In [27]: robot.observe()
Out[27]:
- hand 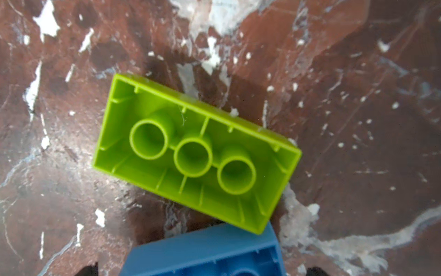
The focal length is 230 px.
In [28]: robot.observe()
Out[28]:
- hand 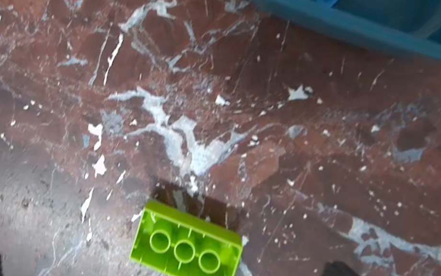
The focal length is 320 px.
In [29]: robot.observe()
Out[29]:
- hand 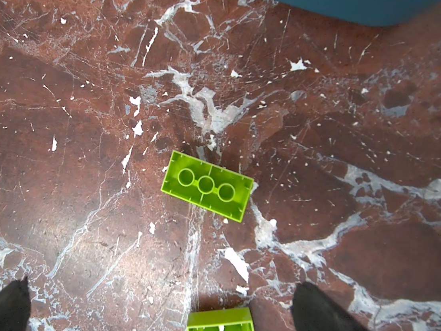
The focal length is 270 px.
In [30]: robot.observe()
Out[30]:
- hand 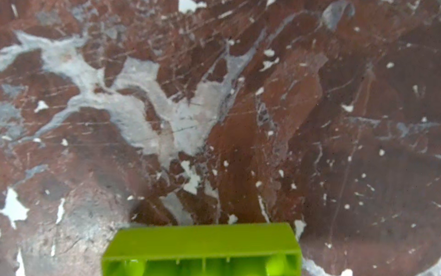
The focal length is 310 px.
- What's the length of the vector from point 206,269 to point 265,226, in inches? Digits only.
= 1.0
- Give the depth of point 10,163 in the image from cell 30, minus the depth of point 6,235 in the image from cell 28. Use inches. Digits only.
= -4.1
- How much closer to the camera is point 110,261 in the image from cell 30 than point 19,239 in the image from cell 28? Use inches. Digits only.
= 4.8
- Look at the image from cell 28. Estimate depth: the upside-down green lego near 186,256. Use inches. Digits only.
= 8.3
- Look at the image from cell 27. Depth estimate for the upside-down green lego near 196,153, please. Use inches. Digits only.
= 3.3
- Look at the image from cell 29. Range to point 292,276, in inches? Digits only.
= 9.3
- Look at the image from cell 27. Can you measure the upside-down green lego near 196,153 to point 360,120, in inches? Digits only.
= 2.7
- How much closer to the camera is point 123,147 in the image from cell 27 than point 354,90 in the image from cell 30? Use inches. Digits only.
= 1.1
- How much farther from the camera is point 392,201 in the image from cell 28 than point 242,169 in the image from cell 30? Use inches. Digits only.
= 4.7
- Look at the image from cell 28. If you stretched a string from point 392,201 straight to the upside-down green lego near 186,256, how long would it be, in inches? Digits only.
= 5.3
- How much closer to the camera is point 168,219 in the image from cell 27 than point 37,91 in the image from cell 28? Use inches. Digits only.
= 4.0
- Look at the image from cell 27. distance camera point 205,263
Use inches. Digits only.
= 3.7
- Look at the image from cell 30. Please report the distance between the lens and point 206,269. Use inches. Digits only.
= 4.1
